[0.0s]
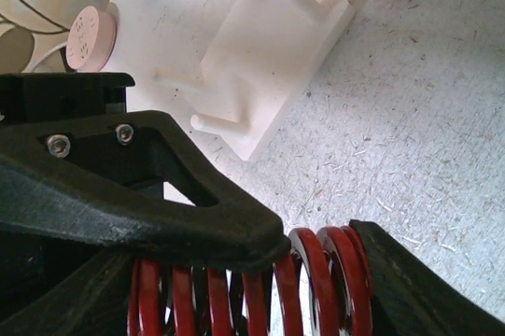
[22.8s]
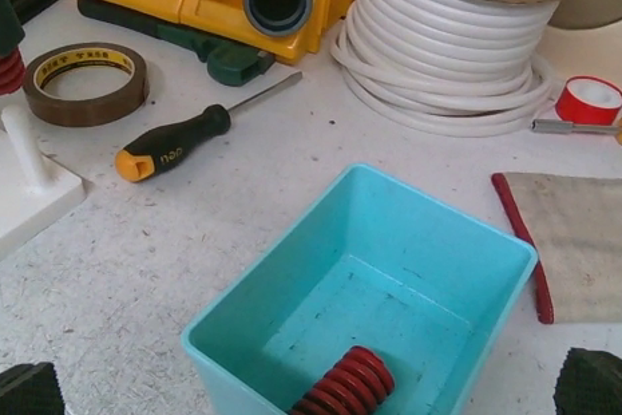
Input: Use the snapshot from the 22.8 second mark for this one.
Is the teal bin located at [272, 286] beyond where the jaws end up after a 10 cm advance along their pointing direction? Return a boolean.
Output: True
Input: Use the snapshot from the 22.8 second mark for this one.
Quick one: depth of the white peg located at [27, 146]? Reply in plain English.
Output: 31.4 cm, roughly.
